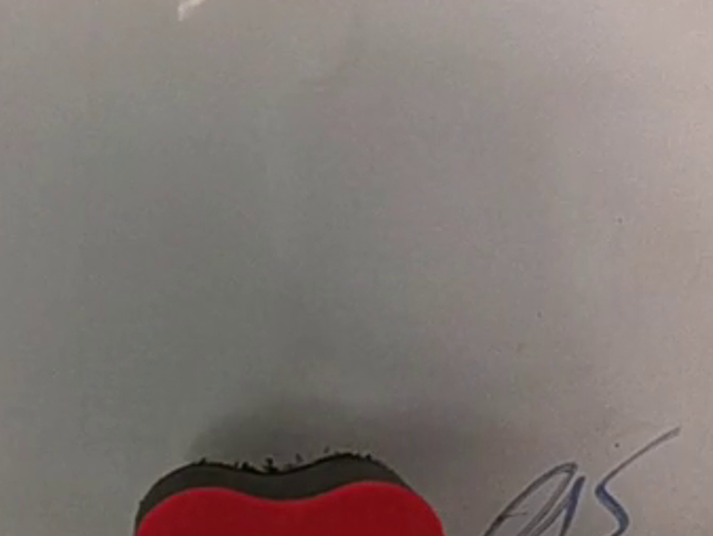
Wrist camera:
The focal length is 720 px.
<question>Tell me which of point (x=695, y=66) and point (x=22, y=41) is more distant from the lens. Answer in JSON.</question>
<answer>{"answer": "point (x=695, y=66)"}</answer>
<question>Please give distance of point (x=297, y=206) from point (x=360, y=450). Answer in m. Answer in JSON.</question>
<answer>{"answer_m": 0.048}</answer>
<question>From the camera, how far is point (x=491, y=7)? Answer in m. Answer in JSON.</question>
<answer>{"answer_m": 0.101}</answer>
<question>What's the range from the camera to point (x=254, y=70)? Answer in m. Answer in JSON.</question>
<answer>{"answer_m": 0.094}</answer>
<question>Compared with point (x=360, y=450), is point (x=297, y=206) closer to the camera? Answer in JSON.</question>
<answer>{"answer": true}</answer>
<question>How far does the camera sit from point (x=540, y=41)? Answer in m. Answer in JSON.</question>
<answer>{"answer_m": 0.106}</answer>
